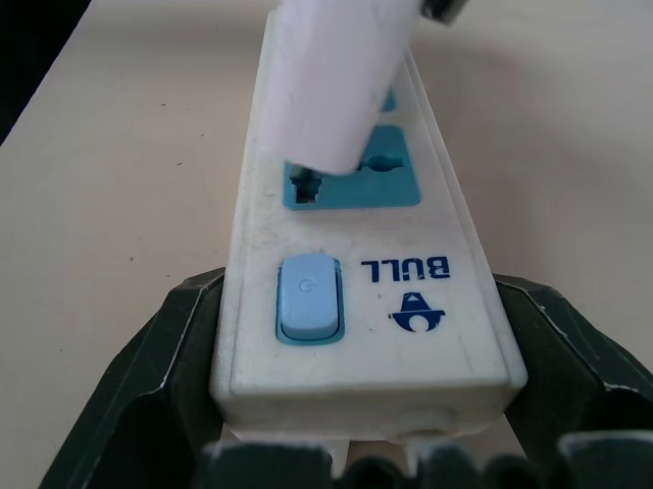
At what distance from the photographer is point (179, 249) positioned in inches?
5.20

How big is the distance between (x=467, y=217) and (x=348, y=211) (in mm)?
27

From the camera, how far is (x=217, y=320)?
78 mm

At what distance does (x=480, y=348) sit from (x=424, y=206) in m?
0.035

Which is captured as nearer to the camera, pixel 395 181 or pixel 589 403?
pixel 589 403

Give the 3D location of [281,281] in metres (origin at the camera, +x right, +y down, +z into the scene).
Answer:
(-0.008, 0.007, 0.078)

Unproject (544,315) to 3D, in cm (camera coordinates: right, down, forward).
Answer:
(3.9, 1.2, 6.9)

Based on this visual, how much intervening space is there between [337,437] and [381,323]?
0.083 ft

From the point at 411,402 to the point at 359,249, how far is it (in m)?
0.032

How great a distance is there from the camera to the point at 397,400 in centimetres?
7.0

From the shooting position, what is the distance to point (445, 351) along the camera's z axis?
0.070 metres

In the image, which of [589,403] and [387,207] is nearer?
[589,403]

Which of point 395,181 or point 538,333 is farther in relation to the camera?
point 395,181

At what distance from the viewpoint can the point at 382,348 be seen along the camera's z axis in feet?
0.235

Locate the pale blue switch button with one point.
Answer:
[307, 297]

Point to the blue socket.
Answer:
(353, 180)

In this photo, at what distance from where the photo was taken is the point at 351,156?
0.091 meters

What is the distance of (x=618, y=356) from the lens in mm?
62

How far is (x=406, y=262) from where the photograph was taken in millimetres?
82
